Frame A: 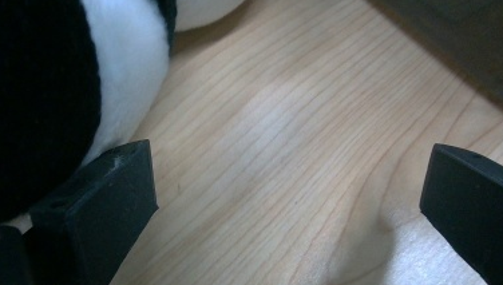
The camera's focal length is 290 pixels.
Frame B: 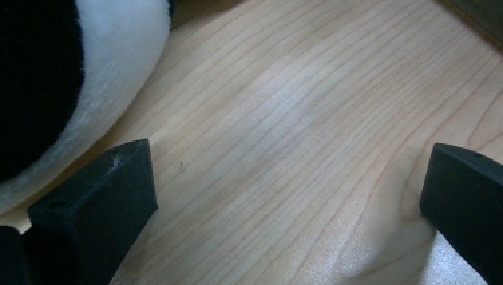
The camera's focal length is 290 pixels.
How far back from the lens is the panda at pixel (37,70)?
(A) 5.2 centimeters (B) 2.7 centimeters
A
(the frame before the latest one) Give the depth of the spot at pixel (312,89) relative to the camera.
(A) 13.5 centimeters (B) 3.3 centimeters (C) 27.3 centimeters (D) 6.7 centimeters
A
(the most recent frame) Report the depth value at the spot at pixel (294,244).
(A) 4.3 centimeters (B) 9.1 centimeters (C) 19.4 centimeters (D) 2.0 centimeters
B
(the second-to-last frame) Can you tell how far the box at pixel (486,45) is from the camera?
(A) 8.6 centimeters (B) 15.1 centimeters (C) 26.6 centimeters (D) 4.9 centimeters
B
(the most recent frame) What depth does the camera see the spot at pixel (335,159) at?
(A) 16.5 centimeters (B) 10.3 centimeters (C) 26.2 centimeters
B
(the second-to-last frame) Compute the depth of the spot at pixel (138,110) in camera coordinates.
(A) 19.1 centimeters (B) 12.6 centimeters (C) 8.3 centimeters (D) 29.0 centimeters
C
